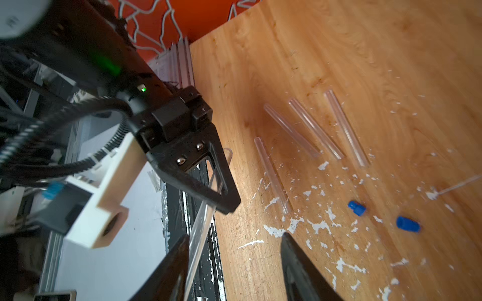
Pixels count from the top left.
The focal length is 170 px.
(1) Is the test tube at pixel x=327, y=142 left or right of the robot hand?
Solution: right
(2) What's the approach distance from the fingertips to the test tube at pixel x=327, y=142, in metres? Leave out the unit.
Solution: 0.223
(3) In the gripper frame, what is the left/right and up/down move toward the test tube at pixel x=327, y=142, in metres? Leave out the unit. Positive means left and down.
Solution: (-0.168, 0.046)
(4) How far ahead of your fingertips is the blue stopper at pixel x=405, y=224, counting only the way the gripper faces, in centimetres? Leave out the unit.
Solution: 10.4
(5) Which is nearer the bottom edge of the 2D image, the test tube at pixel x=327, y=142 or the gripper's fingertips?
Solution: the gripper's fingertips
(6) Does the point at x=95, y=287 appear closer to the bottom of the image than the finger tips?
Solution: yes
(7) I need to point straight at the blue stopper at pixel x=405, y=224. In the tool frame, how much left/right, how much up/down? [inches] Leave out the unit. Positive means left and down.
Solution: (-9.2, 4.2)
